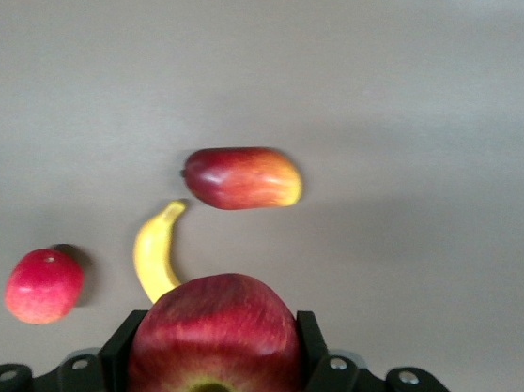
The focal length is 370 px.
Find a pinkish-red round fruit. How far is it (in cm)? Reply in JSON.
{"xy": [44, 285], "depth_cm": 37.4}
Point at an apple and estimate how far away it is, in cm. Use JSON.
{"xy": [212, 324], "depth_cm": 12.3}
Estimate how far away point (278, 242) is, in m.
0.42
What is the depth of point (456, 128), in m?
0.39
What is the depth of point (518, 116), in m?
0.39
